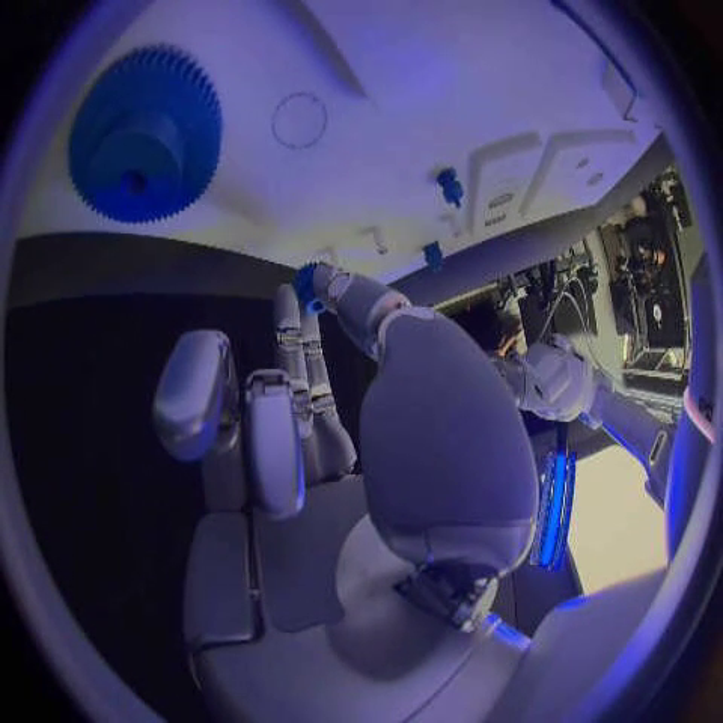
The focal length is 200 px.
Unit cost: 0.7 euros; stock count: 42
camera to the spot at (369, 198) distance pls 125 mm
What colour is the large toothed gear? Dark blue.
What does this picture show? A robotic hand pinches a small blue part beside a pale panel that has a large blue gear and other small blue pieces on it, with a second robot arm and cluttered equipment in the background.
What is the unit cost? The unit cost is 0.7 euros.
